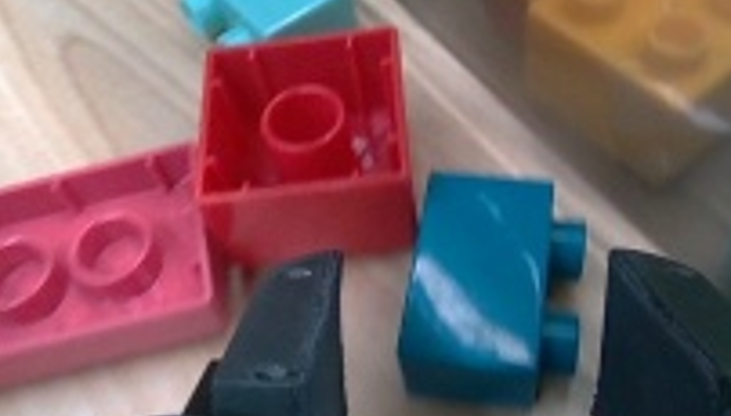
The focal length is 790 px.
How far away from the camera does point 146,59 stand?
16.7 centimetres

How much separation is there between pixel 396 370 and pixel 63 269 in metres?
0.06

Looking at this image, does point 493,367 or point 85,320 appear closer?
point 493,367

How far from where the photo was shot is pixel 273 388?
0.07m

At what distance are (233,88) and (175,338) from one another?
41 mm

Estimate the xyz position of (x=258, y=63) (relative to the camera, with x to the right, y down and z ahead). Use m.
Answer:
(-0.017, -0.023, 0.130)

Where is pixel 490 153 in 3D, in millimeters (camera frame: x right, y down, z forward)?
(22, -9, 140)

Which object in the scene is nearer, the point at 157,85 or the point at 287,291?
the point at 287,291

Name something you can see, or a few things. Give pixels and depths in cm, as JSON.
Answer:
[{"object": "red square brick", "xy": [302, 160], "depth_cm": 12.0}, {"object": "long red brick", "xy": [9, 298], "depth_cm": 12.7}, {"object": "blue brick", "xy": [479, 283], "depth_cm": 10.9}]

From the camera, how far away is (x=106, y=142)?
0.511 feet

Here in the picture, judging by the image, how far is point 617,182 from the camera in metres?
0.13

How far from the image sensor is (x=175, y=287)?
125mm

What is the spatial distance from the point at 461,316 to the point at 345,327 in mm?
25

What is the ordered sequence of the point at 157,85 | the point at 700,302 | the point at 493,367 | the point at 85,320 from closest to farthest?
the point at 700,302 → the point at 493,367 → the point at 85,320 → the point at 157,85

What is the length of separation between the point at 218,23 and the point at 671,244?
0.313 feet

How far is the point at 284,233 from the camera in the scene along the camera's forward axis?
0.402 ft

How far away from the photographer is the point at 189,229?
0.428ft

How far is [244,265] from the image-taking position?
0.13 meters
